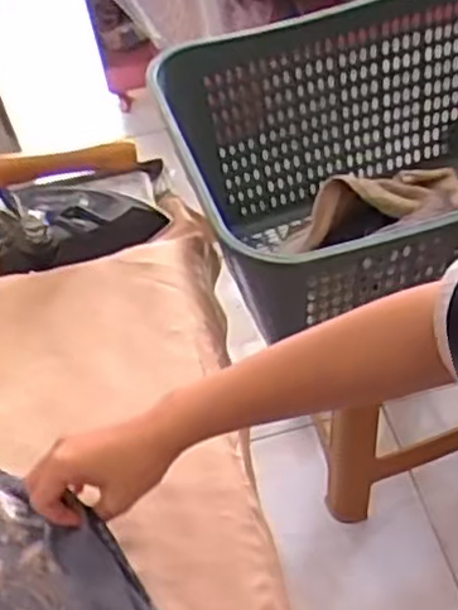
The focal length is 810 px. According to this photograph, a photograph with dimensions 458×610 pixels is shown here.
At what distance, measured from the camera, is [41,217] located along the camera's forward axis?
0.926m

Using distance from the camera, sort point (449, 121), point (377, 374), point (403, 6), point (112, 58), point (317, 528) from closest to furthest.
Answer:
point (377, 374), point (403, 6), point (449, 121), point (317, 528), point (112, 58)

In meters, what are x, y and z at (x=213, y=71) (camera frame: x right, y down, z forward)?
(-0.019, -0.319, 1.153)

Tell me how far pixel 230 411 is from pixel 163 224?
461mm

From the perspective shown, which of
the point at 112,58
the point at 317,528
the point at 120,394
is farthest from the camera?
the point at 112,58

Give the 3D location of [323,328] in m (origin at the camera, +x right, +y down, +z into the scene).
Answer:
(0.063, 0.016, 0.535)

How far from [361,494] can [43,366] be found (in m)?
0.820

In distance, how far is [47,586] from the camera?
1.926 ft

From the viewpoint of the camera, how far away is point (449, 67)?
4.124 ft

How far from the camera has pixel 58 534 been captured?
0.598m

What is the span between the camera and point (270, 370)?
1.791ft

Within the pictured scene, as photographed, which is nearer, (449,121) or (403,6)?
(403,6)

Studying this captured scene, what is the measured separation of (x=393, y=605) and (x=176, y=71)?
1130 mm

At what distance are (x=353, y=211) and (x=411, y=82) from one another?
0.726 feet

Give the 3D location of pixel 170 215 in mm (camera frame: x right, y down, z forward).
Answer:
(-68, -104, 980)

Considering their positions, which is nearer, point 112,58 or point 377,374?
point 377,374

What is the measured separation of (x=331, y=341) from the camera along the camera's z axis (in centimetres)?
53.5

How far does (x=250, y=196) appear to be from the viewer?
130.9 cm

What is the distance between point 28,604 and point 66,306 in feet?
1.134

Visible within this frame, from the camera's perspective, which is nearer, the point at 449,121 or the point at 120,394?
the point at 120,394

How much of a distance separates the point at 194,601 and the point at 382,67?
85.5 centimetres

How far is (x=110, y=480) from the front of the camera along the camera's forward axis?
1.857 feet

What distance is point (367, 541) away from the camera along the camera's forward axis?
1.519 meters
